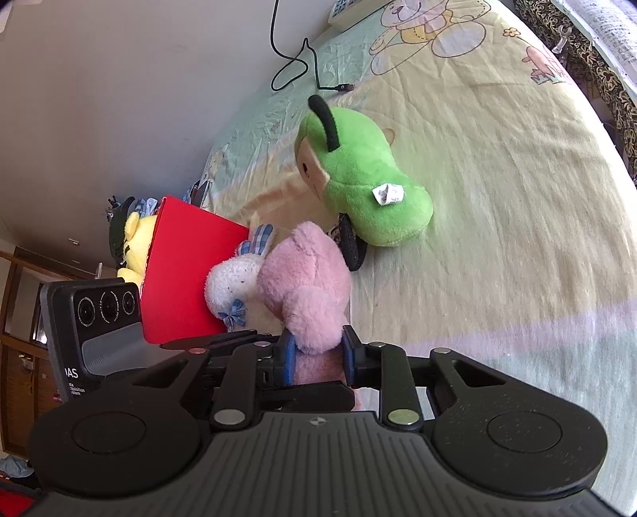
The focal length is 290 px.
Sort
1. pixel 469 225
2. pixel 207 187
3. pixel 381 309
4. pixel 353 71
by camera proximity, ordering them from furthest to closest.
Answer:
1. pixel 207 187
2. pixel 353 71
3. pixel 381 309
4. pixel 469 225

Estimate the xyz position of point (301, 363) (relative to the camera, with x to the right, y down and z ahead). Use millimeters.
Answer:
(-8, 45, 120)

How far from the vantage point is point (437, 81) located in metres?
0.22

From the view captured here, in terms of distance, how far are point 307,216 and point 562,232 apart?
237mm

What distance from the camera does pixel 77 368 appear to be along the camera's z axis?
0.12 metres

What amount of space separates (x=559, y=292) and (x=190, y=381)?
0.17 m

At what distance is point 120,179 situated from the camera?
938 mm

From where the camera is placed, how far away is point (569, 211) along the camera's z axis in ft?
0.40

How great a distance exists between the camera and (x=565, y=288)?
0.376 ft

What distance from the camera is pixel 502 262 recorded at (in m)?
0.15

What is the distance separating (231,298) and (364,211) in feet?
0.53

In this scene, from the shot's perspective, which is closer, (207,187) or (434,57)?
(434,57)

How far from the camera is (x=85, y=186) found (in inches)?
37.80

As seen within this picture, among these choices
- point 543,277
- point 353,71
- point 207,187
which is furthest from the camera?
point 207,187

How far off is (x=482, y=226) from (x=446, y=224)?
0.03 metres

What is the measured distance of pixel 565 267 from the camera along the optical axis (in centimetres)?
11.7

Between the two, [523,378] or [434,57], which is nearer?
[523,378]

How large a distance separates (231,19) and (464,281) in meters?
0.63

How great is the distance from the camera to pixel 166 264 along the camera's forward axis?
309mm

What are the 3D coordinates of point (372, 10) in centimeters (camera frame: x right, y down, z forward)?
(8.4, -39.3, 34.4)

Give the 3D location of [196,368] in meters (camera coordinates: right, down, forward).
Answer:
(-0.035, 0.032, 0.076)

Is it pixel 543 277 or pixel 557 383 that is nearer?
pixel 557 383

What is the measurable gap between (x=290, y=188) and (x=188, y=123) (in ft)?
1.89
